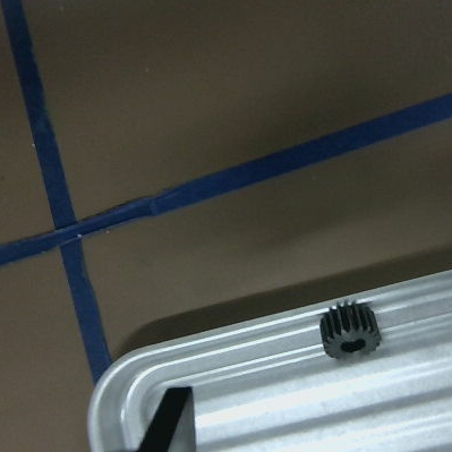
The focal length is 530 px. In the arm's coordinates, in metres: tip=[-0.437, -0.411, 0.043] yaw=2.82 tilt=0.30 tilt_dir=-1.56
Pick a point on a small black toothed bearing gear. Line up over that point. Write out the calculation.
Small black toothed bearing gear: at (349, 329)
Going straight down, the gripper lands at: (328, 384)
Gap right in the picture ≈ 0.009 m
Gap up in the picture ≈ 0.021 m
Picture right, in the arm's axes = (cos(yaw), sin(yaw)) = (cos(2.82), sin(2.82)) = (-0.949, 0.316)
Picture up, in the arm's axes = (-sin(yaw), cos(yaw)) = (-0.316, -0.949)
Move = gap right * picture right + gap up * picture up = 0.009 * (-0.949, 0.316) + 0.021 * (-0.316, -0.949) = (-0.015, -0.017) m
Goal = tip + move = (-0.437, -0.411) + (-0.015, -0.017) = (-0.452, -0.428) m
Length of the move = sqrt((-0.015)^2 + (-0.017)^2) = 0.023 m
Lined up already (within 0.02 m)? 0.023 >= 0.02, so no
